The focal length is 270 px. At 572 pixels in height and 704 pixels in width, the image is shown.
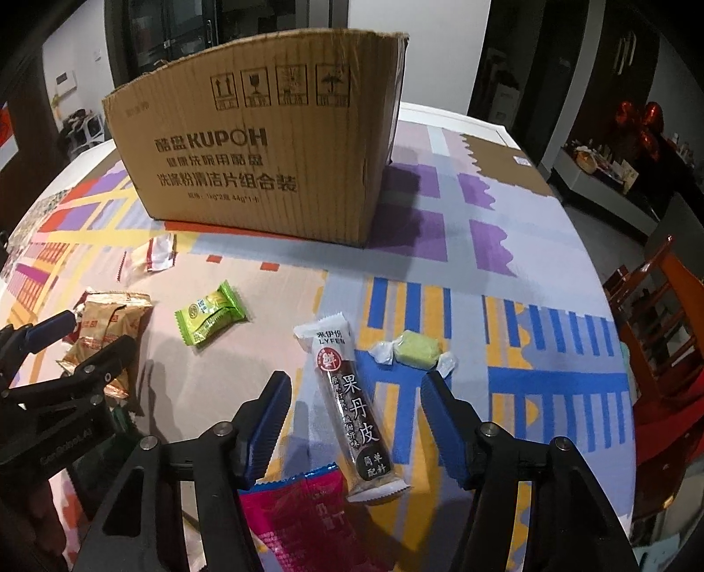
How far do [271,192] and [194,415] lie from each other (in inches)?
5.97

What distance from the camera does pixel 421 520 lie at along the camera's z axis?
4.19 inches

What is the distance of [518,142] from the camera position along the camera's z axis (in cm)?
230.4

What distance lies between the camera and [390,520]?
0.11 metres

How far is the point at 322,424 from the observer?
0.14 meters

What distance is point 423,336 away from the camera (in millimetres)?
155

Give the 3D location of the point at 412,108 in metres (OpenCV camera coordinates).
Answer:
(0.112, -0.389, 0.432)

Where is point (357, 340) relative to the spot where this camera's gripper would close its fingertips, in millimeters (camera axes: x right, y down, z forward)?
(-1, -14, 34)

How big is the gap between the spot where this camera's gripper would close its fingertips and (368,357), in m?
0.03

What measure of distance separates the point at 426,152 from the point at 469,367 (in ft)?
0.92

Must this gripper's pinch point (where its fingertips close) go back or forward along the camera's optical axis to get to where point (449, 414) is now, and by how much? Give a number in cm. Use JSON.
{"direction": "back", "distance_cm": 5.0}

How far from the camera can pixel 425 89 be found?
3.081 feet

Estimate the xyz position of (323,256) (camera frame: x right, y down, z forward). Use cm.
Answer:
(-2.4, -3.4, 19.8)

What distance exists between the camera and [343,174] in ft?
0.48

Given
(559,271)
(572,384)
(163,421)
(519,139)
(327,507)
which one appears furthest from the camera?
(519,139)

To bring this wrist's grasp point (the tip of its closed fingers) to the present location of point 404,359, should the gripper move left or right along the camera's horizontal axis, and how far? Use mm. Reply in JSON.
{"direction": "right", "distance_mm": 26}

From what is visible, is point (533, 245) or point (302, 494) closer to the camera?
point (302, 494)

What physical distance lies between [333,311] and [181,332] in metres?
0.10

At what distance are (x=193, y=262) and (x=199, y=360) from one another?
8.7 cm

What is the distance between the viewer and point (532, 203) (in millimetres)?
263

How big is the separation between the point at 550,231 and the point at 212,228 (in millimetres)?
346

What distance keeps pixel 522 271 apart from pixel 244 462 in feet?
0.77

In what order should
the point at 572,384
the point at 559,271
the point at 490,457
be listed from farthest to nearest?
1. the point at 559,271
2. the point at 572,384
3. the point at 490,457

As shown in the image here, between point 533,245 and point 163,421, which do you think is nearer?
point 163,421

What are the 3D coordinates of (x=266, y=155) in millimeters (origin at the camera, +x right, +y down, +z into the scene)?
(-54, -90, 141)

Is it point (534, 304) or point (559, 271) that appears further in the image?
point (559, 271)

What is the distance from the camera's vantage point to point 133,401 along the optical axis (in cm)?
12.8
